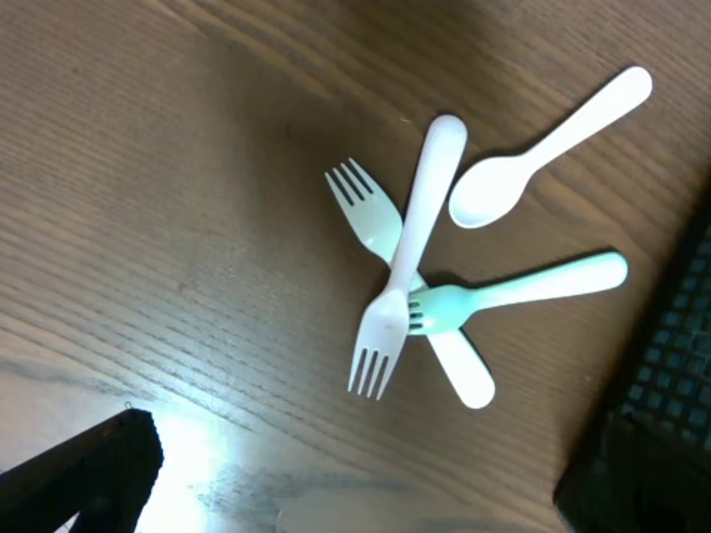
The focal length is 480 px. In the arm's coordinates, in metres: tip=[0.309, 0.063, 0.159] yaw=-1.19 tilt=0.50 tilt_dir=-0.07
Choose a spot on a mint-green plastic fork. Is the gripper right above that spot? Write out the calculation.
Mint-green plastic fork: pixel (443, 305)
Going straight down, the gripper lands at: (300, 325)
Error right in the picture: about 0.077 m
Error up in the picture: about 0.011 m
Picture right, in the arm's axes = (cos(yaw), sin(yaw)) = (cos(-1.19), sin(-1.19)) = (0.372, -0.928)
Picture up, in the arm's axes = (-sin(yaw), cos(yaw)) = (0.928, 0.372)
Move = error right * picture right + error up * picture up = 0.077 * (0.372, -0.928) + 0.011 * (0.928, 0.372) = (0.039, -0.067) m
Goal = tip + move = (0.309, 0.063) + (0.039, -0.067) = (0.348, -0.004) m
Length of the move = sqrt(0.039^2 + (-0.067)^2) = 0.078 m
Lined up (within 0.02 m)? 0.078 >= 0.02, so no
